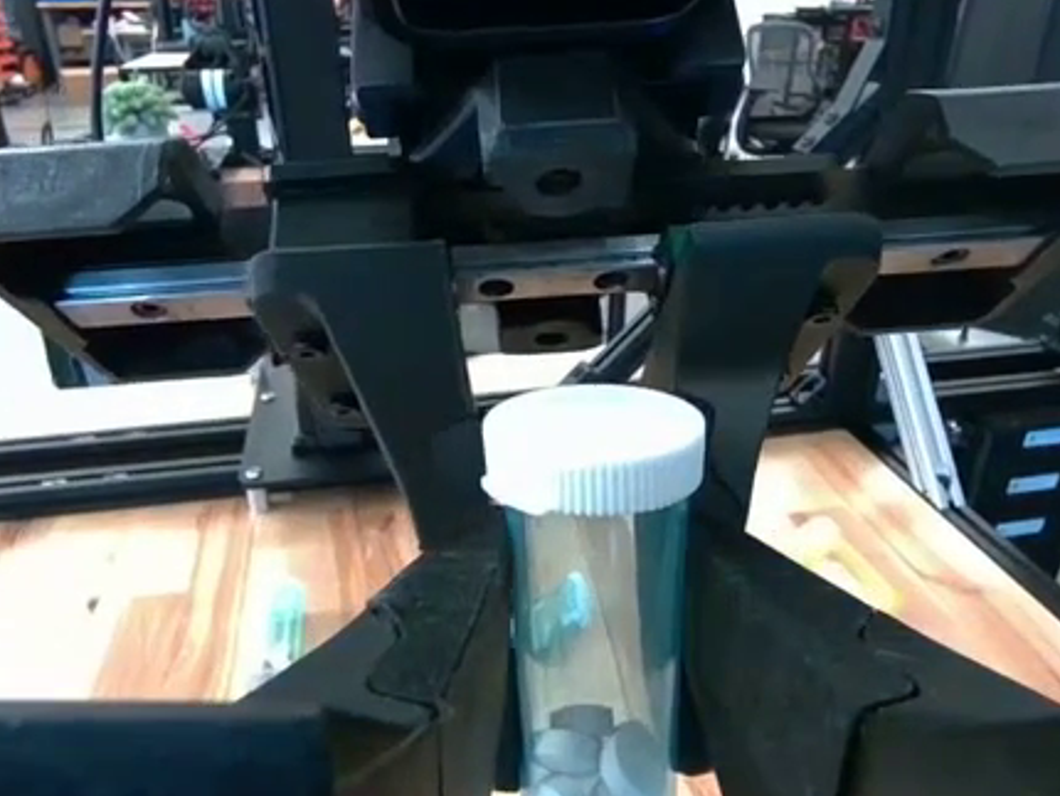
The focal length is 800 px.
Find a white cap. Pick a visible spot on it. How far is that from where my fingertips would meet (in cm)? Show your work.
Where the fingertips would meet: at (606, 547), depth ≈ 11.0 cm
White cap: at (595, 447), depth ≈ 9.5 cm
Forward = object depth - fingertip depth = 9.5 - 11.0 = -1.5 cm
Right of the fingertips ≈ -0.3 cm
Down from the fingertips ≈ -1.4 cm
Distance = sqrt(forward^2 + right^2 + down^2) = sqrt((-1.5)^2 + (-0.3)^2 + (-1.4)^2) = 2.1 cm
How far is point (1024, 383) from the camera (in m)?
0.608
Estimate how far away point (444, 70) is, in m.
0.126
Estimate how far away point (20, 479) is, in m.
0.492
